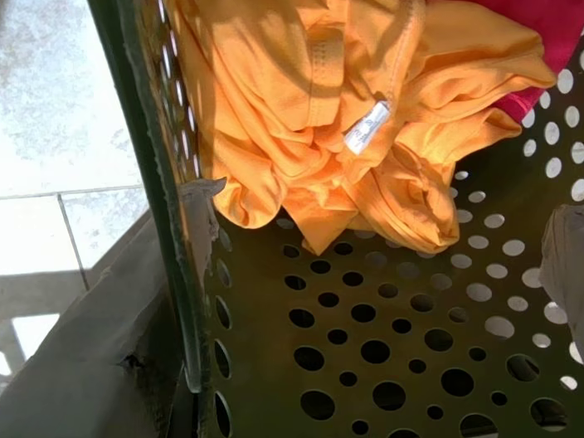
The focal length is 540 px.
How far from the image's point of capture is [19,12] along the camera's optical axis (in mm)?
401

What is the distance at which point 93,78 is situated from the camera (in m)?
0.433

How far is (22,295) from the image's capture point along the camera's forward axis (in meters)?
0.530

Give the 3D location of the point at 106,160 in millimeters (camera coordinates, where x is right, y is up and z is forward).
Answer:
(-156, 49, 470)

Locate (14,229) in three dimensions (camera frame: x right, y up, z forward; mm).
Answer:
(-242, -9, 487)

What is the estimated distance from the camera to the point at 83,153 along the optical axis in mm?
462

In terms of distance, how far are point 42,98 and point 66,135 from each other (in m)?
0.033

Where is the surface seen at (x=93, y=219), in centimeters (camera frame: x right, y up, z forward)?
(-17.8, -0.1, 49.8)

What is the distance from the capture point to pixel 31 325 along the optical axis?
0.555 meters

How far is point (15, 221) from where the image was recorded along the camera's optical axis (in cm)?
48.1

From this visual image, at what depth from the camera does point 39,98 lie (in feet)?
1.420

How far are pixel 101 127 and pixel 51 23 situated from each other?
3.27 inches

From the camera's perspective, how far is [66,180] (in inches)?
18.57

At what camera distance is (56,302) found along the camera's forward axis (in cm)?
54.1
